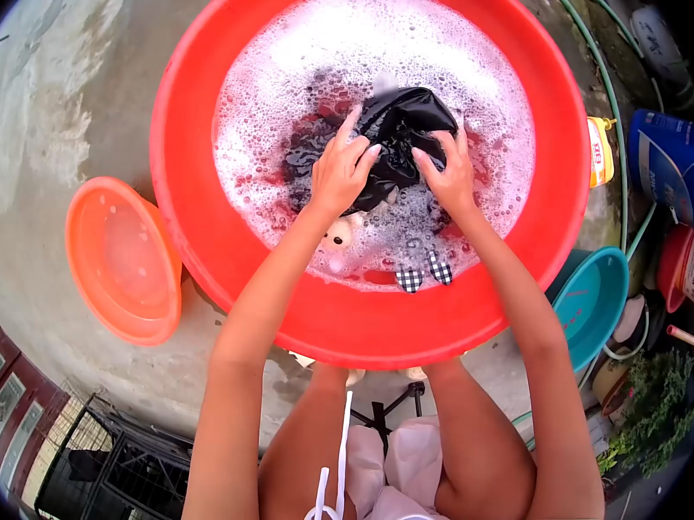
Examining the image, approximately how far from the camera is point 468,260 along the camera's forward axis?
418 millimetres

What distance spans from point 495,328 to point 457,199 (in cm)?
19.3

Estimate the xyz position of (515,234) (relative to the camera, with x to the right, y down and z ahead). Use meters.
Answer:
(0.268, -0.040, 0.363)

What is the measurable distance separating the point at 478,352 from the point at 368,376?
0.289 m

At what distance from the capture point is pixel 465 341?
339 millimetres

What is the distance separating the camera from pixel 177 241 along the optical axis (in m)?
0.280

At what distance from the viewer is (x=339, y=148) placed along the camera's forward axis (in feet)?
1.057

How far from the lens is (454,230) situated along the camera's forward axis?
0.392 metres

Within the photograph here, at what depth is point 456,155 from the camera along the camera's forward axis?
1.030 feet

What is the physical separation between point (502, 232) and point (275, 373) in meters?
0.591

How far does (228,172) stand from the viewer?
347mm

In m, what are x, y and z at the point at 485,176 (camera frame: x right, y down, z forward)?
(0.215, -0.128, 0.358)

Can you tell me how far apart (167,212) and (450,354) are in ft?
1.380

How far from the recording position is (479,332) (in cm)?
34.0

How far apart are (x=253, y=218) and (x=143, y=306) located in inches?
14.02

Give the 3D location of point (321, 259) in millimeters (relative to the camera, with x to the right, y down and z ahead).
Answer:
(-42, 0, 442)

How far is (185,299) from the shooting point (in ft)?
1.825

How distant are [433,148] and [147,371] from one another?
1.017 meters
